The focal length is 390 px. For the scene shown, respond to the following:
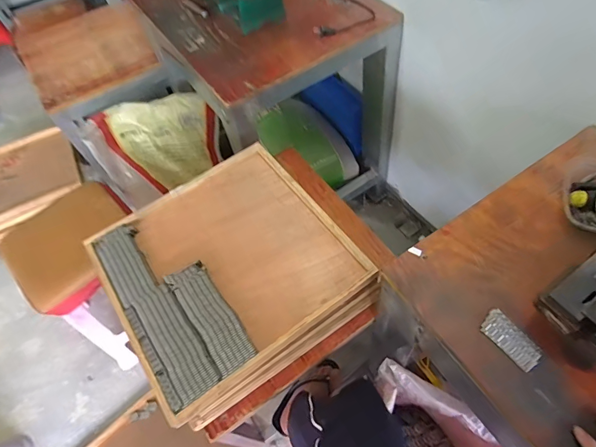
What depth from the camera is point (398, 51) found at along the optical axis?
1.060 meters

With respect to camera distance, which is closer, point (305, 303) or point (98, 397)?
point (305, 303)

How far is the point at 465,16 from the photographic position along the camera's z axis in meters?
0.797

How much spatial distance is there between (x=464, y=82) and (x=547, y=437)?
2.485 feet

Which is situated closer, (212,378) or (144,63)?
(212,378)

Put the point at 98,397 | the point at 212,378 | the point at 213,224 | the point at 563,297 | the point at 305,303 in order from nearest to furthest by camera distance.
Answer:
the point at 563,297 → the point at 212,378 → the point at 305,303 → the point at 213,224 → the point at 98,397

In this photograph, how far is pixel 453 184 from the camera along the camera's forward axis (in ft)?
3.807

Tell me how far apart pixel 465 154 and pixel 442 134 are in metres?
0.090

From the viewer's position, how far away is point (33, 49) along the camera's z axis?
59.16 inches

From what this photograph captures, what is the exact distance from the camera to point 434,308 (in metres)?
0.542

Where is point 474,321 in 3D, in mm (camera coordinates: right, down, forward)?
(247, 138, 530)

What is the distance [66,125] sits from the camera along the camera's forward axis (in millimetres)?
1340

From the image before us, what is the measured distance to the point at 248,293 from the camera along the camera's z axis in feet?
2.344

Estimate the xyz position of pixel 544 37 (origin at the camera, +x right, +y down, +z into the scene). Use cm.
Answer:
(43.8, -33.1, 66.7)

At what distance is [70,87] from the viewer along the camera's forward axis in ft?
4.409

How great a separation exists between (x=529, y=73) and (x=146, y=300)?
0.841 metres

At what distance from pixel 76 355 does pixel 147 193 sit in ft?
2.086

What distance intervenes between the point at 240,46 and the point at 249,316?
672 millimetres

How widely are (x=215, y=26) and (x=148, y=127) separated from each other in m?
0.363

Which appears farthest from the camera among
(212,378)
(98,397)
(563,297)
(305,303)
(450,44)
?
(98,397)

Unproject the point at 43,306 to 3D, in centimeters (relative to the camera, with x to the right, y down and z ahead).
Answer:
(-61.4, 20.3, 100.8)

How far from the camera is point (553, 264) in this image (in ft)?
1.828

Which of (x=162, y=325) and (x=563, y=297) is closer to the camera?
(x=563, y=297)
